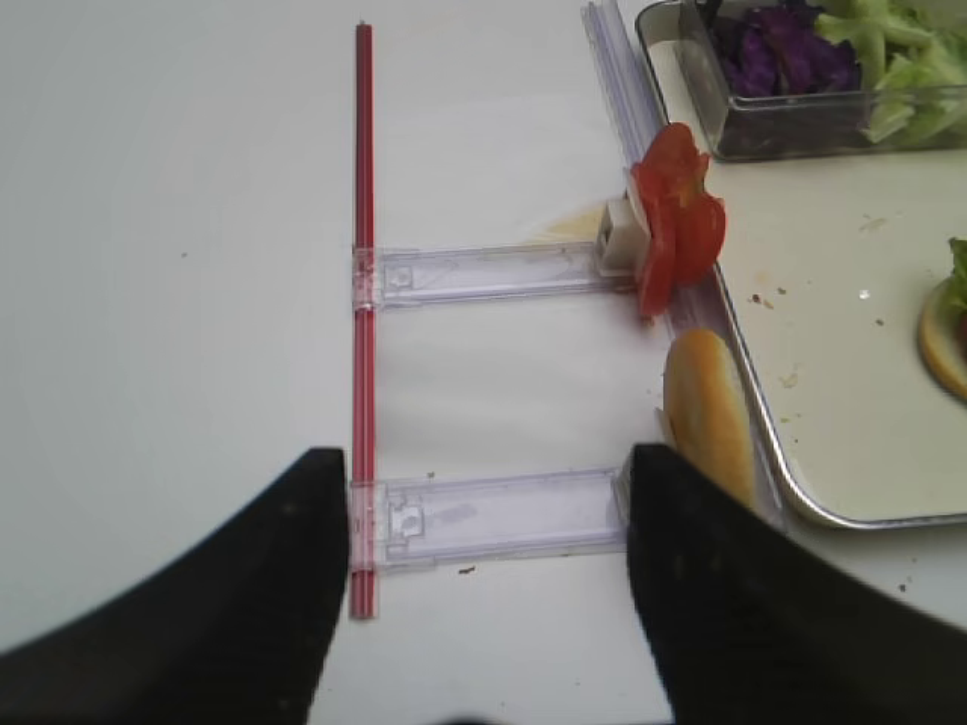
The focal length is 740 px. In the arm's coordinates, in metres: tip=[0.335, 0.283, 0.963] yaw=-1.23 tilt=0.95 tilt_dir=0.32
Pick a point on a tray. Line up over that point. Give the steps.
Tray: pixel (834, 256)
Where the gripper would land: (471, 686)
Gap right in the image ≈ 0.201 m
Gap up in the image ≈ 0.213 m
Image right, in the arm's axes = (cos(yaw), sin(yaw)) = (cos(-1.23), sin(-1.23)) = (0.334, -0.942)
Image up, in the arm's axes = (-sin(yaw), cos(yaw)) = (0.942, 0.334)
Move = gap right × image right + gap up × image up = 0.201 × (0.334, -0.942) + 0.213 × (0.942, 0.334) = (0.268, -0.118) m
Target = tip + move = (0.335, 0.283) + (0.268, -0.118) = (0.603, 0.165) m
Distance to move = √(0.268² + (-0.118)²) = 0.293 m
Lined up already (within 0.02 m)? 0.293 ≥ 0.02, so no
